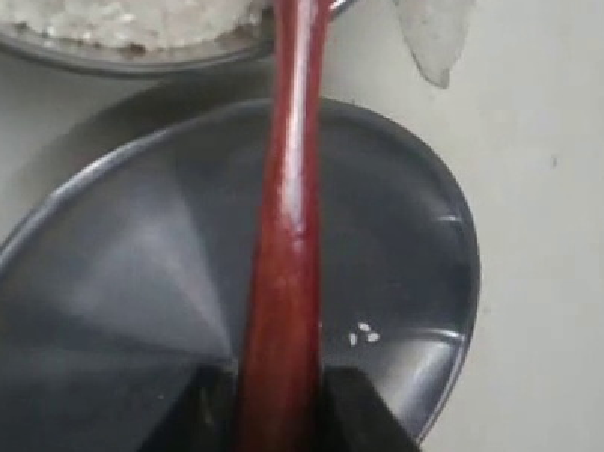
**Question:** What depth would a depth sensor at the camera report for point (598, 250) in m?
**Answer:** Point (598, 250) sits about 0.355 meters away.

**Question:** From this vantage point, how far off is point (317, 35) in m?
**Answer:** That's 0.119 meters.

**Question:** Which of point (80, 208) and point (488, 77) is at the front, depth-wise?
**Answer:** Looks like point (80, 208).

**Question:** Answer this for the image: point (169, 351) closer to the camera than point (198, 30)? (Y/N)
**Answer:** N

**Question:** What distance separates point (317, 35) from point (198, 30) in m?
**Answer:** It comes to 0.036 meters.

